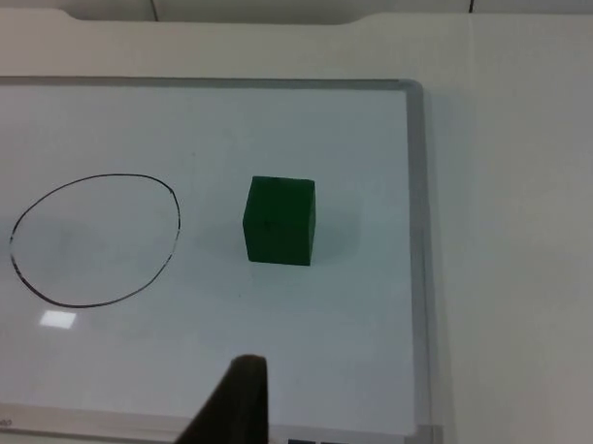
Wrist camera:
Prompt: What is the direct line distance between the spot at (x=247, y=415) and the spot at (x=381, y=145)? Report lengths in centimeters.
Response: 48.5 centimetres

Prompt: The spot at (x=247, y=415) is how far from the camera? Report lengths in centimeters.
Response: 9.1 centimetres

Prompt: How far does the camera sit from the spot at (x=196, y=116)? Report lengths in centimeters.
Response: 60.4 centimetres

